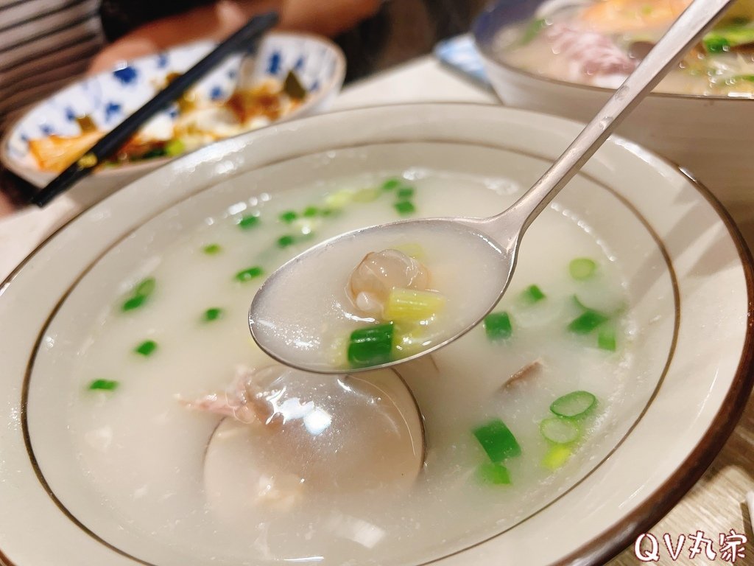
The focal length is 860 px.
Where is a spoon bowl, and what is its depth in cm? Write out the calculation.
Position in the image: (337, 301)
Edges: (249, 326), (513, 249)
Size in the image = √((513 - 249)² + (326 - 249)²) = 275 px
Real size ≈ 6.1 cm
Depth = focal length · real size / size in the image = 860 · 6.1 / 275 = 19.1 cm
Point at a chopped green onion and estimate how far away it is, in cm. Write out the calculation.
Position in the image: (412, 305)
Edges: (384, 306), (444, 303)
Size in the image = √((444 - 384)² + (306 - 303)²) = 60 px
Real size ≈ 1.3 cm
Depth = focal length · real size / size in the image = 860 · 1.3 / 60 = 18.6 cm
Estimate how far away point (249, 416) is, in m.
0.186
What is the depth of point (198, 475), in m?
0.181
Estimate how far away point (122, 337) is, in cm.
21.4
